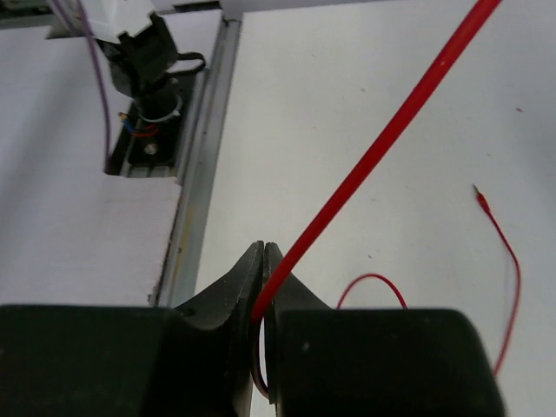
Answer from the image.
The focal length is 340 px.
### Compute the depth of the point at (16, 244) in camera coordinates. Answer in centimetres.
42.0 cm.

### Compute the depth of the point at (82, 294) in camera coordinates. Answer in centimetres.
37.8 cm.

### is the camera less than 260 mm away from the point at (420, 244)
No.

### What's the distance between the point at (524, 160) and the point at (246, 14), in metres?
0.529 m.

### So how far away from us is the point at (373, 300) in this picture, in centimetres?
34.7 cm.

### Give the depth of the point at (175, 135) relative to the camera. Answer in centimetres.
48.8 cm.

